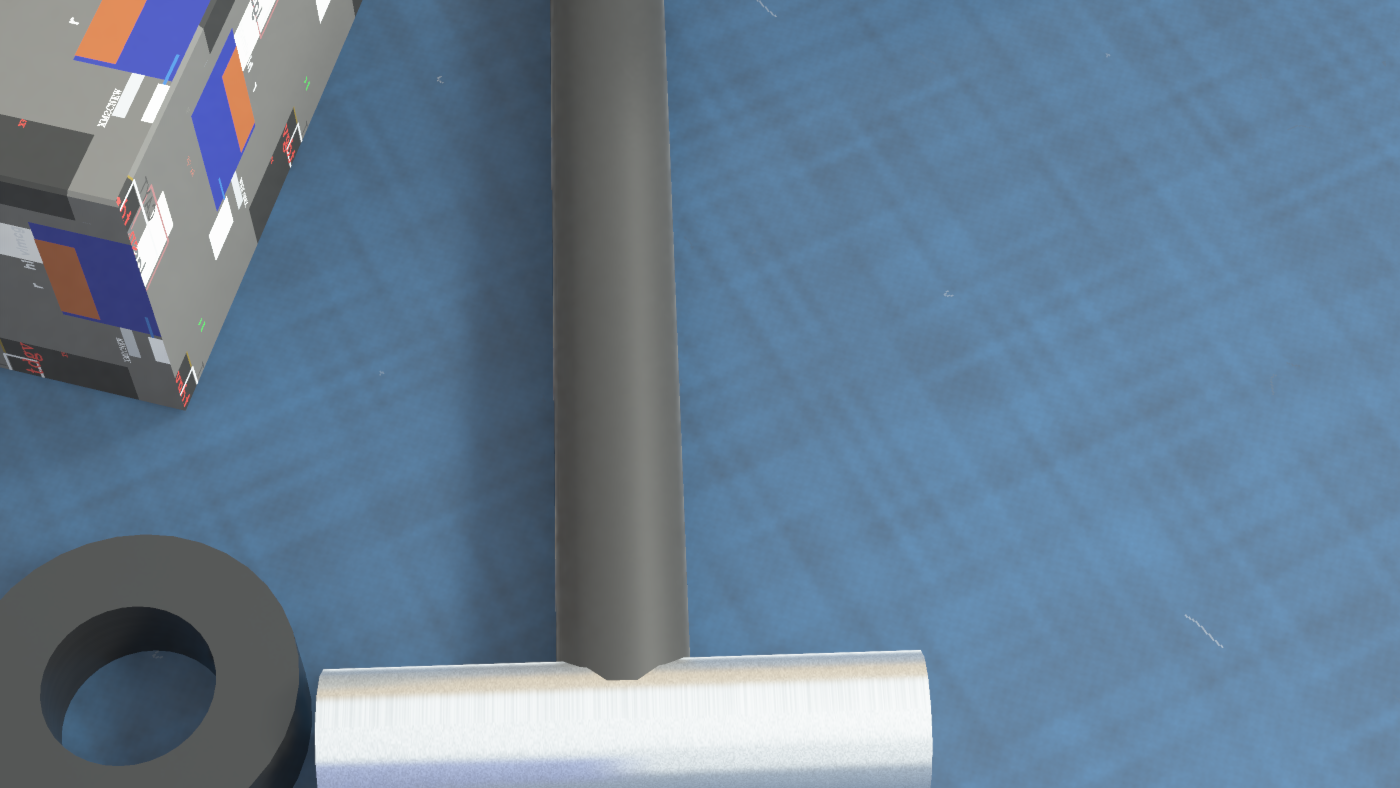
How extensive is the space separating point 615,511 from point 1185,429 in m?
0.12

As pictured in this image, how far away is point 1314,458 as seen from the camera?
1.680 feet

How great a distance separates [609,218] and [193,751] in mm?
135

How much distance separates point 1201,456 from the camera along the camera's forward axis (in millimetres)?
512

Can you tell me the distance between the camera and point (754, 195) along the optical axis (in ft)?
1.79

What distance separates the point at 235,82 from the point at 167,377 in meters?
0.06

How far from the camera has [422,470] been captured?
0.51m

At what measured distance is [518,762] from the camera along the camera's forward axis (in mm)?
452

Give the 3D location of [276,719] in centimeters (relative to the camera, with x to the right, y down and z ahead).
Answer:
(-7.7, 5.9, 46.0)

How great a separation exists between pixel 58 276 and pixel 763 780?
0.16 meters

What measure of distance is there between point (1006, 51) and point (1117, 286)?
66mm

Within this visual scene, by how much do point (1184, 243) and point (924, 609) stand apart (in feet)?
0.34

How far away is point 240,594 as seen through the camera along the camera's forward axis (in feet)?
1.55

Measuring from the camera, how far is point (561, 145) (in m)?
0.53

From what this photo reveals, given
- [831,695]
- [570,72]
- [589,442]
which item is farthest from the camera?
[570,72]

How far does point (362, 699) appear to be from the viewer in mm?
455

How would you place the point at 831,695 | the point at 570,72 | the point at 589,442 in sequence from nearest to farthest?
the point at 831,695 < the point at 589,442 < the point at 570,72

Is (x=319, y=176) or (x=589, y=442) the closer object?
(x=589, y=442)

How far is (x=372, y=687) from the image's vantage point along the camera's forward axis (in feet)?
1.50

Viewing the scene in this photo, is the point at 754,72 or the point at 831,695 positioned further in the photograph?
the point at 754,72

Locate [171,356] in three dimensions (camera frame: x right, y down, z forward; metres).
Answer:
(-0.104, -0.007, 0.500)

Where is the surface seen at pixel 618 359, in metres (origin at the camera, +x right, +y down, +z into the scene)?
(-0.016, -0.007, 0.493)
